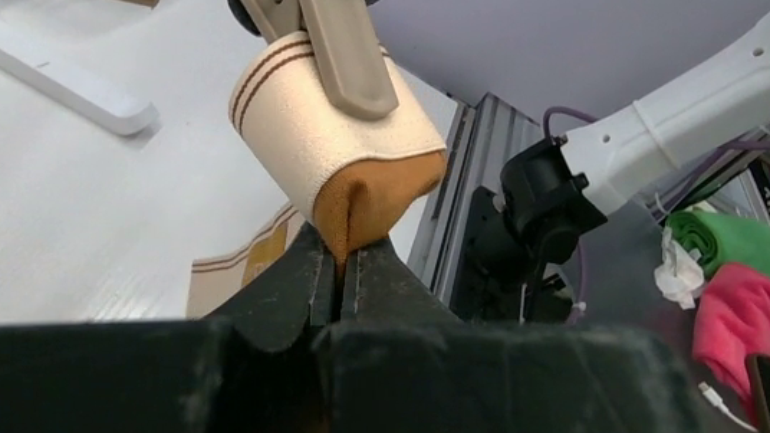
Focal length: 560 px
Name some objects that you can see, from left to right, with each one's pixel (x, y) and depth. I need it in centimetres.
- beige striped cloth: [349, 177], 10.6 cm
- white tissue: [680, 278], 69.0 cm

